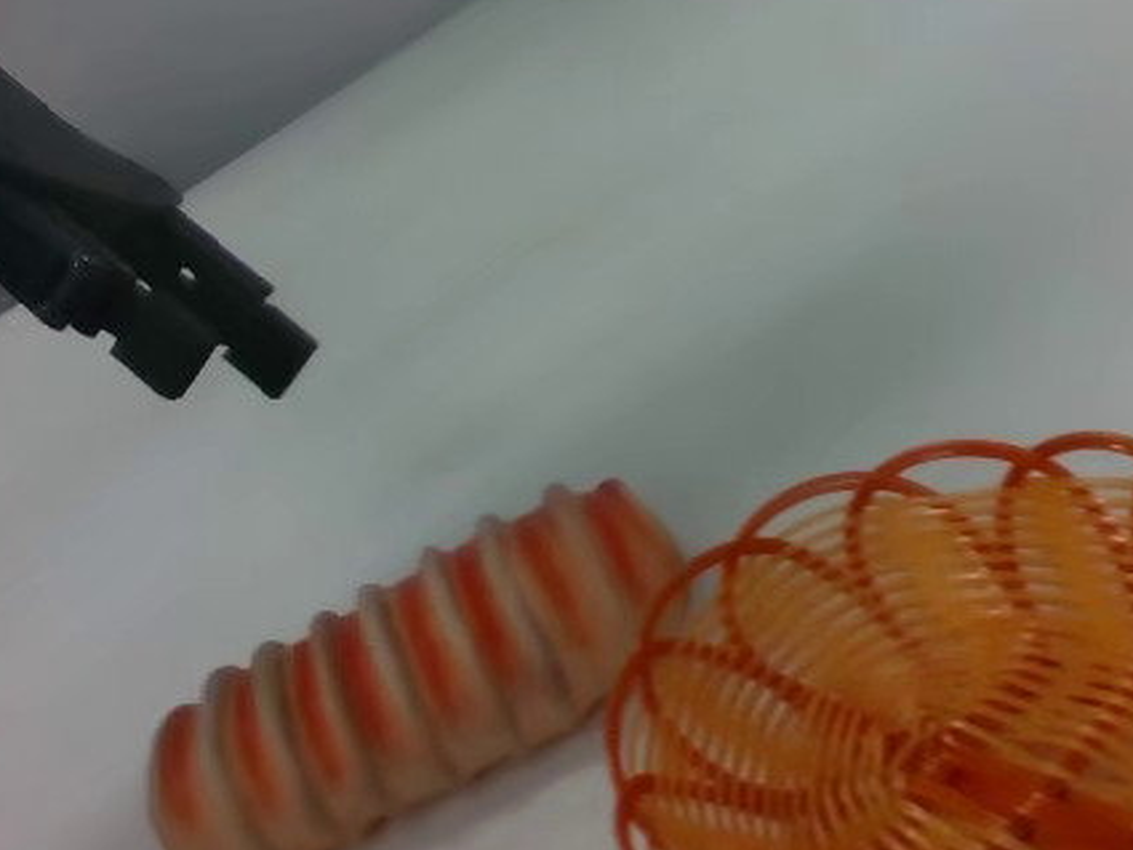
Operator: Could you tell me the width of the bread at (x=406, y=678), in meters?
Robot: I'd say 0.056 meters.
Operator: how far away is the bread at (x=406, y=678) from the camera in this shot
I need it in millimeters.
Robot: Roughly 383 millimeters.
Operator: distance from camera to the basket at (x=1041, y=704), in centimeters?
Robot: 32.9 centimeters from the camera.
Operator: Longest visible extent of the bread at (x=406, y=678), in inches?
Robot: I'd guess 5.6 inches.
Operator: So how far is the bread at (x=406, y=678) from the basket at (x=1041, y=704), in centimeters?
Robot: My estimate is 14.5 centimeters.
